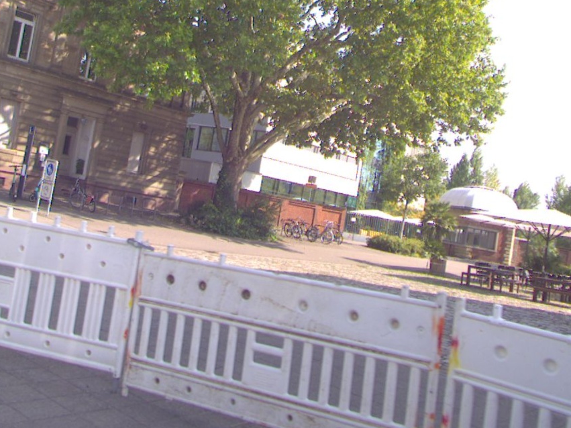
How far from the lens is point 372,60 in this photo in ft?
86.4

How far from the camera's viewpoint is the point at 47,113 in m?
29.8

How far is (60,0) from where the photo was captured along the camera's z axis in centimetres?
2503

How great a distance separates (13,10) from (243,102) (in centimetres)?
1085

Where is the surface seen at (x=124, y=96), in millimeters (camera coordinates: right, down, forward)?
(-8163, -5720, 32782)

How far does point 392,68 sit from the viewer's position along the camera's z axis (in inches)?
1043

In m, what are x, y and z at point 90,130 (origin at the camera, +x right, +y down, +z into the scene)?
(-9.72, -3.98, 32.21)

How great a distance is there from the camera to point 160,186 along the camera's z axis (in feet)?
116

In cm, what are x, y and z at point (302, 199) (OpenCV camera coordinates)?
(105, -94, 4288)

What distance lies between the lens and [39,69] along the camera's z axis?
29.1m

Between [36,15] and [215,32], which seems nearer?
[215,32]

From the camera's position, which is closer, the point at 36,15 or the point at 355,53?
the point at 355,53

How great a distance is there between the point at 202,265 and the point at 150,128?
23.3 metres

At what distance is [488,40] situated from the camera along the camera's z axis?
27680mm

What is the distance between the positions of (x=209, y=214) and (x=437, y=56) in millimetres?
12578

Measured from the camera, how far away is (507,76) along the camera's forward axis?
28.7m

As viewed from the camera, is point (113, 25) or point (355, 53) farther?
point (355, 53)

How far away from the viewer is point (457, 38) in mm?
28994

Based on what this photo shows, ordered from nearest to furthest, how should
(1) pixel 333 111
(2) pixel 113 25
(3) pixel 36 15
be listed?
(2) pixel 113 25, (3) pixel 36 15, (1) pixel 333 111

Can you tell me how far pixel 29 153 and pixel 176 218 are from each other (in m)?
7.02

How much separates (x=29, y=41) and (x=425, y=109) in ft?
68.3

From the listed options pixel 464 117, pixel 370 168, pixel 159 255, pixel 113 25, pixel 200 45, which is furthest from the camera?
pixel 370 168

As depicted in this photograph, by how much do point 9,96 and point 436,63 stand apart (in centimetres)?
1927
